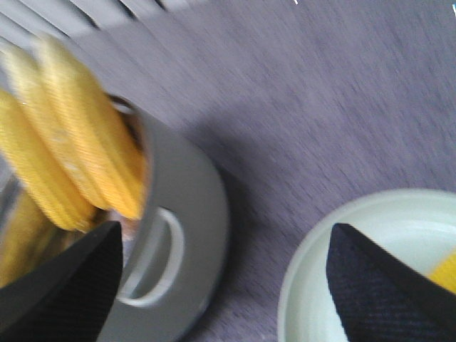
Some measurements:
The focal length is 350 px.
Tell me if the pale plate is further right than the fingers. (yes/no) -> yes
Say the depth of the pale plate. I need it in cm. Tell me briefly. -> 27.9 cm or so.
